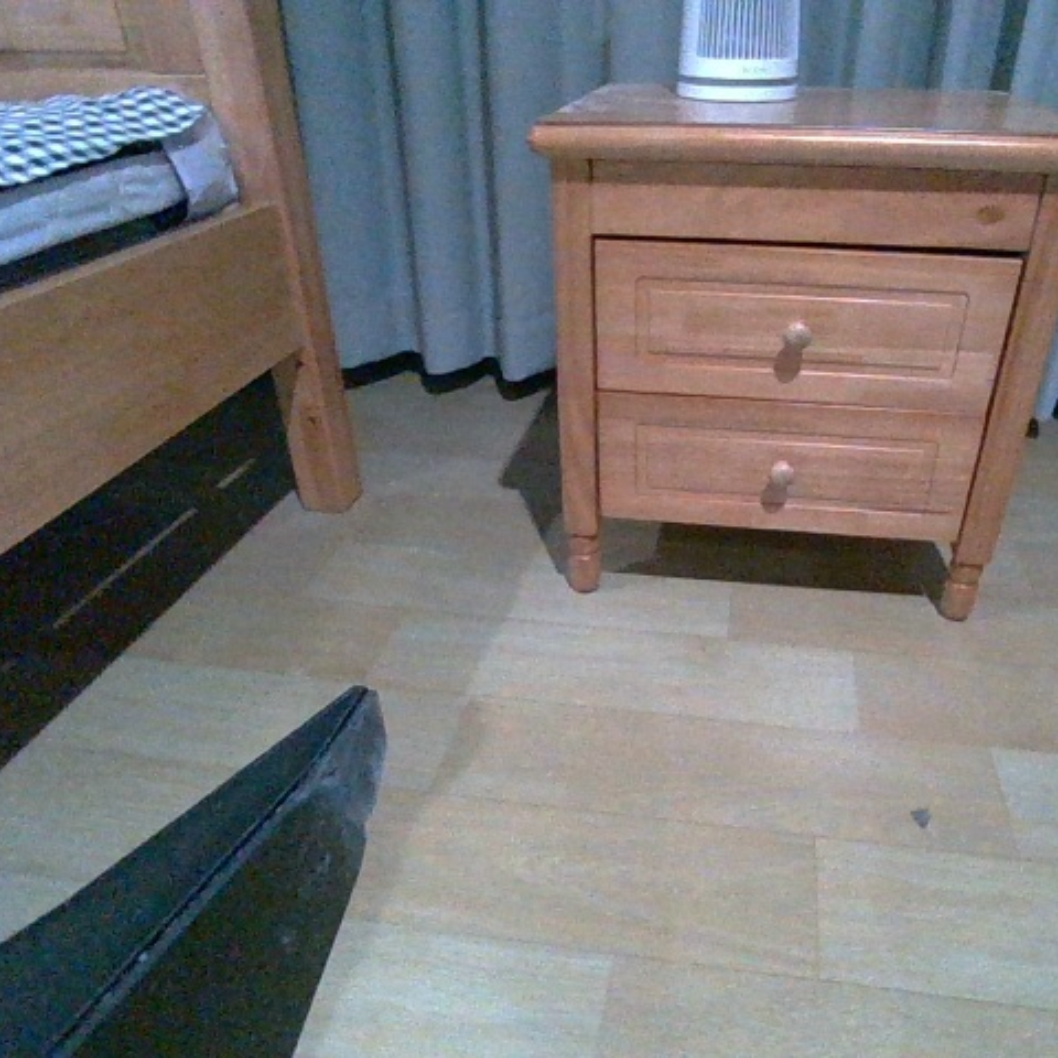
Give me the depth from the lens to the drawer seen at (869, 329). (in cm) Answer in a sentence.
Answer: The depth of the drawer seen at (869, 329) is 76.8 centimetres.
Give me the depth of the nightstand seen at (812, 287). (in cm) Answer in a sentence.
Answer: The depth of the nightstand seen at (812, 287) is 75.6 centimetres.
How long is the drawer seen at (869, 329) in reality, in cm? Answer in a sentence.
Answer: Tip to tip, the drawer seen at (869, 329) measures about 35.5 centimetres.
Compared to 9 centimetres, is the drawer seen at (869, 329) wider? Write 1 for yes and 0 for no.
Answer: 1
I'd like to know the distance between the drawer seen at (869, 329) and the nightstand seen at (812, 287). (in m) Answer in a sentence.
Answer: The distance separating the drawer seen at (869, 329) and the nightstand seen at (812, 287) is roughly 0.063 metres.
